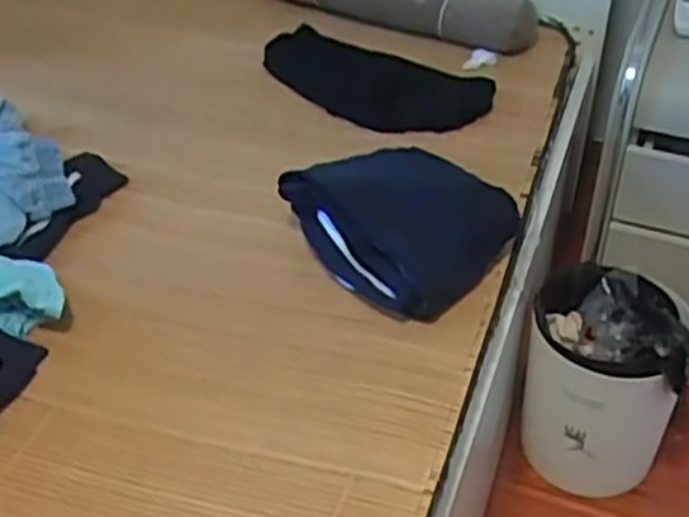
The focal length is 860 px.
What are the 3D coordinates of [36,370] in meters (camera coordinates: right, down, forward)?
(-0.303, 0.110, 0.872)

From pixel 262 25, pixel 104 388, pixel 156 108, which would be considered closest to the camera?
pixel 104 388

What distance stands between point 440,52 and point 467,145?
0.282 m

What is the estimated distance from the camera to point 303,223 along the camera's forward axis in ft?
3.377

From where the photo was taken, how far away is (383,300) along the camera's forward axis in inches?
36.09

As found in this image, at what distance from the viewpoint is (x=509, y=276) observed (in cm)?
98.6

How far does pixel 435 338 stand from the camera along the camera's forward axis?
885 mm

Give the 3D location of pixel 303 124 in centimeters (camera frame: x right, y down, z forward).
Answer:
(-5.9, -19.3, 124.1)

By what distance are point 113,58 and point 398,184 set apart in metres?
0.656

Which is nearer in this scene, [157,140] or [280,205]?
[280,205]

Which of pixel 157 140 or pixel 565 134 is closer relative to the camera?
pixel 157 140

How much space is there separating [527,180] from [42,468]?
0.650 m

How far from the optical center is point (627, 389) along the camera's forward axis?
1064 millimetres

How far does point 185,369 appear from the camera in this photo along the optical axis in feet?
2.871

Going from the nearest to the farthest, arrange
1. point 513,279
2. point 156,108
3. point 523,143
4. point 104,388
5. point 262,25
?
1. point 104,388
2. point 513,279
3. point 523,143
4. point 156,108
5. point 262,25

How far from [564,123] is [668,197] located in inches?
8.36

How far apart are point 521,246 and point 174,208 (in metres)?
0.431

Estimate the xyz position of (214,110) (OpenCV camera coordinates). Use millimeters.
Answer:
(-185, -211, 1236)

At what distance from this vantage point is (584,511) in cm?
119.6

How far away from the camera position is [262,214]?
3.440ft

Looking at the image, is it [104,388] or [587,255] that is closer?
[104,388]

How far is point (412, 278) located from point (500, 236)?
14.5 cm

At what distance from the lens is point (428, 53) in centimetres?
137.3
